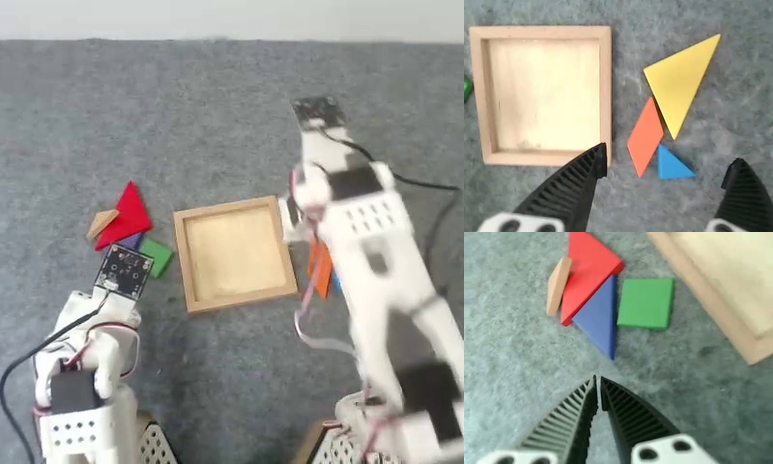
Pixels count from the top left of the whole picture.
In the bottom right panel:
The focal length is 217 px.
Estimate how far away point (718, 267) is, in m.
0.144
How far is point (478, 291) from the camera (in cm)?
21.3
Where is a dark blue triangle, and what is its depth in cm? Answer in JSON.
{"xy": [599, 318], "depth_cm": 15.7}
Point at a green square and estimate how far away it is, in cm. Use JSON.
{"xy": [647, 302], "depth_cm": 14.6}
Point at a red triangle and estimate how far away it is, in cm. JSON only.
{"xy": [587, 270], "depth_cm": 16.7}
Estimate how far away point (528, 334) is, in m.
0.183
